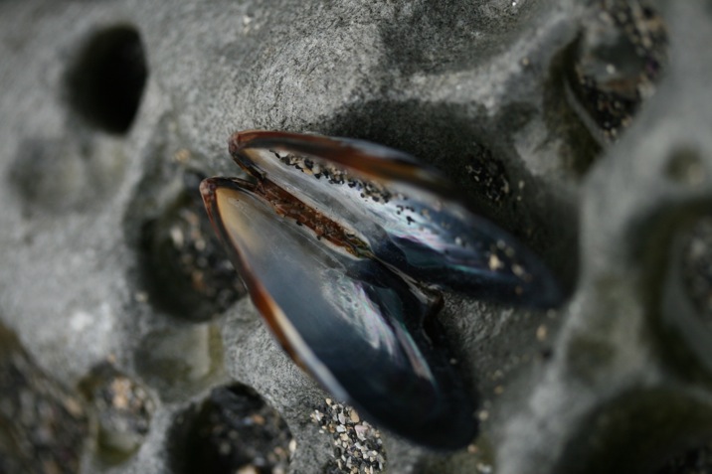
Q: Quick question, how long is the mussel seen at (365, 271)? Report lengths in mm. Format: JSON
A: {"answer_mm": 53}
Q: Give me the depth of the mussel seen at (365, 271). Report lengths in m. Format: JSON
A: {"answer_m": 0.168}
